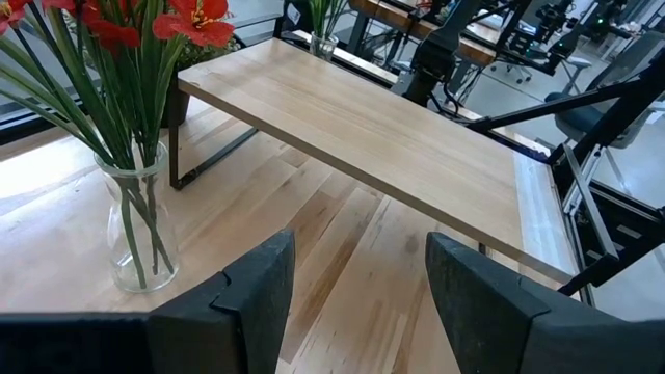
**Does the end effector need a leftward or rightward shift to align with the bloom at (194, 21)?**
left

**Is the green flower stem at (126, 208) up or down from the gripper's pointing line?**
down

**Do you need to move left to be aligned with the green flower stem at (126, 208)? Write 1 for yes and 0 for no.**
1

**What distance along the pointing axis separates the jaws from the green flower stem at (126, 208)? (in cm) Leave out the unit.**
13.8

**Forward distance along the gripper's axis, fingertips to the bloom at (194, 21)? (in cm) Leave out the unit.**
8.3

